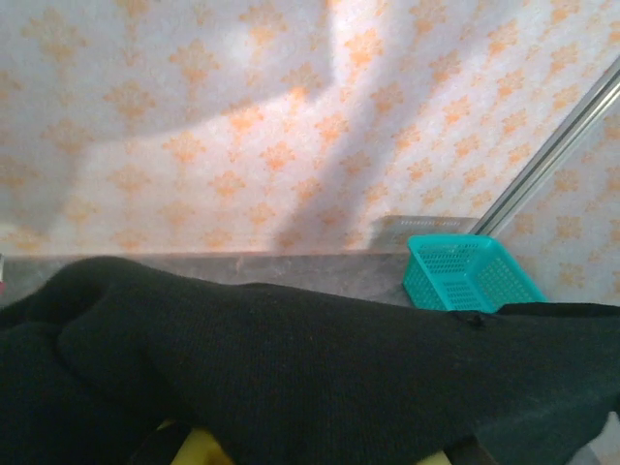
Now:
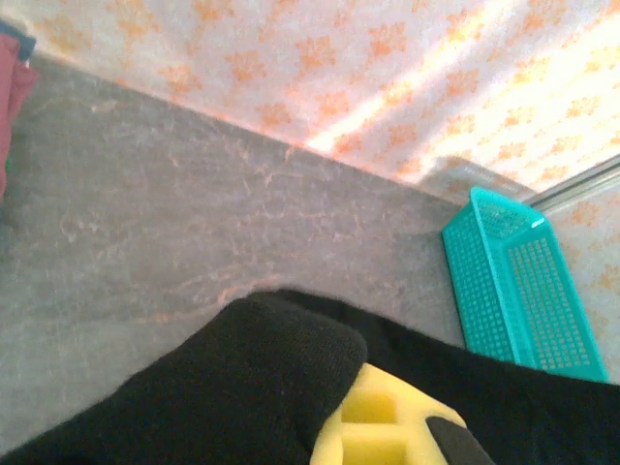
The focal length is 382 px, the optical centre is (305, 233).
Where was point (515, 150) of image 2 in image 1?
[435, 194]
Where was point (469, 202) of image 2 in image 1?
[410, 252]
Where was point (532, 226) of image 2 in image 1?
[483, 250]
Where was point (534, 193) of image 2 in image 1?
[476, 220]
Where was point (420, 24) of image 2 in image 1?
[297, 138]
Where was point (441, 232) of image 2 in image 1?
[402, 284]
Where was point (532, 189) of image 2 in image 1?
[472, 217]
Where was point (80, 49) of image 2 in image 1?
[42, 244]
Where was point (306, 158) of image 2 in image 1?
[256, 263]
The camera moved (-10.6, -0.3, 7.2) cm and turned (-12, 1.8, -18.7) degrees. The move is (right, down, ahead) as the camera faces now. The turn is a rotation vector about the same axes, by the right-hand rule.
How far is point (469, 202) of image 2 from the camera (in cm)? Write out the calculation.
Same point in image 1: (410, 252)
Lens distortion: small
Without the rotation = (410, 252) rotated by (12, -1.8, 18.7) degrees = (399, 204)
Shift in x = 399 - 469 = -70 px
Pixels from centre = 399 - 305 = 94 px
Depth = (focal length · move right - pixels from centre · move ahead) / shift = (382 · (-10.6) - 94 · 7.2) / (-70) = (-4049.2 - 676.8) / (-70) = -4726 / (-70) = 67.5 cm
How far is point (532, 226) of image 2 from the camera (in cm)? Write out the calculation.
Same point in image 1: (483, 250)
Lens distortion: small
Without the rotation = (483, 250) rotated by (12, -1.8, 18.7) degrees = (467, 225)
Shift in x = 467 - 532 = -65 px
Pixels from centre = 467 - 305 = 162 px
Depth = (focal length · move right - pixels from centre · move ahead) / shift = (382 · (-10.6) - 162 · 7.2) / (-65) = (-4049.2 - 1166.4) / (-65) = -5215.6 / (-65) = 80.2 cm
